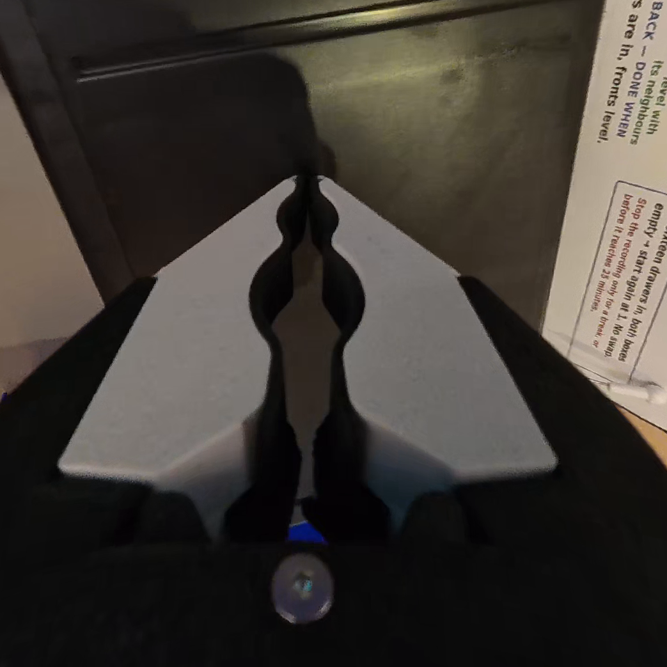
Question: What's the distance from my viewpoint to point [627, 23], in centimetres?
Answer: 19.7 centimetres

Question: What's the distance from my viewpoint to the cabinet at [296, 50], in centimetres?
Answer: 12.0 centimetres

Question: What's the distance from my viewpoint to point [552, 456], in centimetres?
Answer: 7.1 centimetres

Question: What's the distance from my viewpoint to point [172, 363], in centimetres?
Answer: 8.0 centimetres

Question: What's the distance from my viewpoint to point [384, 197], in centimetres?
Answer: 15.7 centimetres

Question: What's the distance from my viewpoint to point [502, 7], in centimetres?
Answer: 12.4 centimetres

